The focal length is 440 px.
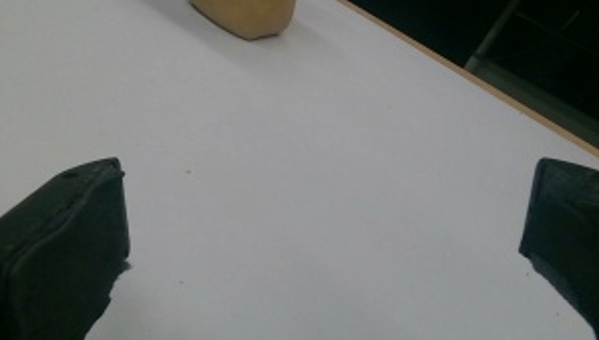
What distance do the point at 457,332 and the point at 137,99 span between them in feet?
0.604

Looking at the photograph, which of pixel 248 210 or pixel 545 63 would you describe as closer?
pixel 248 210

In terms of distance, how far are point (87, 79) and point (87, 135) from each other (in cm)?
4.6

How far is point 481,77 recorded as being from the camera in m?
1.686

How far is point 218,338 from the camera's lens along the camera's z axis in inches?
5.66

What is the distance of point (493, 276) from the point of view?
0.219 meters

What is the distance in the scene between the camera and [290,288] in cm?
17.0

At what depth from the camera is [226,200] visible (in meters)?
0.192

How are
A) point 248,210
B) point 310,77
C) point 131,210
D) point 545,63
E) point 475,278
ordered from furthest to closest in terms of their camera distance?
point 545,63
point 310,77
point 475,278
point 248,210
point 131,210

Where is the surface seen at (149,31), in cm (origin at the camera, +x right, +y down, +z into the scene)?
(-9.9, -9.2, 28.1)

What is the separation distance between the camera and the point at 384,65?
1.288ft

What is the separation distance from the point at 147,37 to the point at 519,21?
64.05 inches

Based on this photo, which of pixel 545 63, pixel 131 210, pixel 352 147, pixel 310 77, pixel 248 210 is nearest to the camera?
pixel 131 210

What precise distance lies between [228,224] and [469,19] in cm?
166.9

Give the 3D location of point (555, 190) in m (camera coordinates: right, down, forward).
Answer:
(0.047, 0.004, 0.081)

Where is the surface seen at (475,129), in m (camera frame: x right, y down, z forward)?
(0.142, -0.033, 0.354)

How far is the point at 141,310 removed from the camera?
0.464ft

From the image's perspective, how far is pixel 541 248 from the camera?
0.277 ft

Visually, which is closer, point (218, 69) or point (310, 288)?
point (310, 288)

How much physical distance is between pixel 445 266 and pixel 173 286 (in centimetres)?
12.8

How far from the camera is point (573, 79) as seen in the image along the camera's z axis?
5.120 feet

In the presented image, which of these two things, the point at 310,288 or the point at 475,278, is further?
the point at 475,278

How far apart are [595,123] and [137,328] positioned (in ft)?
5.854
